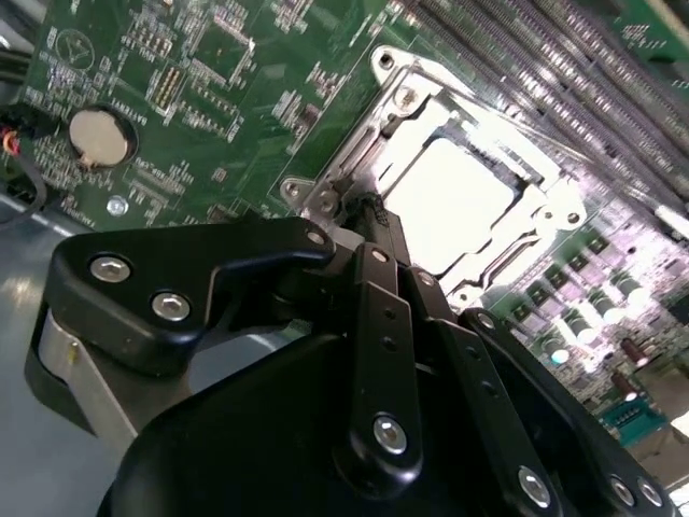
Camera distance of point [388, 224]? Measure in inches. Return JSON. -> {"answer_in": 5.9}
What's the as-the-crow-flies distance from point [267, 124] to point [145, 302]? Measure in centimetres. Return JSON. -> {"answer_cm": 9.7}
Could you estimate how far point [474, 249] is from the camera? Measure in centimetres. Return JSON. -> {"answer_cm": 16.8}
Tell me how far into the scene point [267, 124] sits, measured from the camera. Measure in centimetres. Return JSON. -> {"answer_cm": 15.3}
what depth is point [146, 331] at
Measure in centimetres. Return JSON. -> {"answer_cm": 6.8}
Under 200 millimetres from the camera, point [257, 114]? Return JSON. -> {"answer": true}
